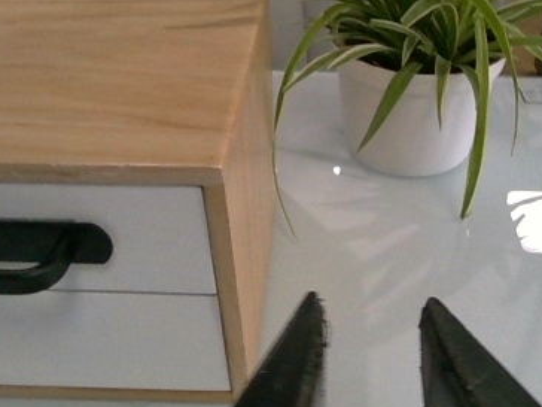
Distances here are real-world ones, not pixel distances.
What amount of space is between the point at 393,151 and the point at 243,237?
286 millimetres

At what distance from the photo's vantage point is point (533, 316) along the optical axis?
489mm

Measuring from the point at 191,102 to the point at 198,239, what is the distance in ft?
0.264

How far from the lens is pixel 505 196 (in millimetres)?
617

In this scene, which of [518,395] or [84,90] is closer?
[518,395]

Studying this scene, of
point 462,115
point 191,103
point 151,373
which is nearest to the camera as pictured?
point 191,103

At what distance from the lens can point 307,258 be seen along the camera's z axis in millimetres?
556

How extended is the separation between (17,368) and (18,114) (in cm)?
18.0

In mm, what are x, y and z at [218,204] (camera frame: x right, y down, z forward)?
(-27, 1, 311)

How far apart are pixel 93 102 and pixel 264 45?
0.163 meters

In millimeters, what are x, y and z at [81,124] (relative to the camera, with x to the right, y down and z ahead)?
(-103, -43, 332)

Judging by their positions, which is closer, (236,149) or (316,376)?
(316,376)

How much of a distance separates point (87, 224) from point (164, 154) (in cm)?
6.0

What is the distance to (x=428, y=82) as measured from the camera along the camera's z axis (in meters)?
0.527

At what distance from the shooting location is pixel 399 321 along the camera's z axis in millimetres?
493

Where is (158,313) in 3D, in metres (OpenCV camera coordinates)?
(-0.067, 0.066, 0.368)

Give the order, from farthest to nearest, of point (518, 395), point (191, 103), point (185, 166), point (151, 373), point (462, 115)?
point (462, 115) > point (151, 373) > point (191, 103) > point (185, 166) > point (518, 395)

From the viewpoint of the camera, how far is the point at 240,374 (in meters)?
0.403

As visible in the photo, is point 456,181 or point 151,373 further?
point 456,181

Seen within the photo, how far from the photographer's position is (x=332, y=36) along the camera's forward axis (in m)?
0.569

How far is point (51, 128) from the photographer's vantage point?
329 mm

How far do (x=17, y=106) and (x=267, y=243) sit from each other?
0.245m

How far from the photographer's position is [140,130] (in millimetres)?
325
